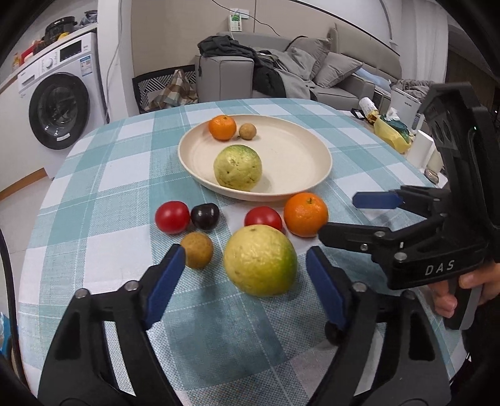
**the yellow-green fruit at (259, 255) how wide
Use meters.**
Best guess: 0.045 m.

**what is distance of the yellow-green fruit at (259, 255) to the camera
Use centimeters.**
The depth is 10.5 cm.

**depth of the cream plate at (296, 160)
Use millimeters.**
I'd estimate 257 mm.

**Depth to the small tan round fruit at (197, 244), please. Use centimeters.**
It's about 13.1 cm away.

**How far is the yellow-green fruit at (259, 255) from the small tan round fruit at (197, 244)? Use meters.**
0.050 m or so.

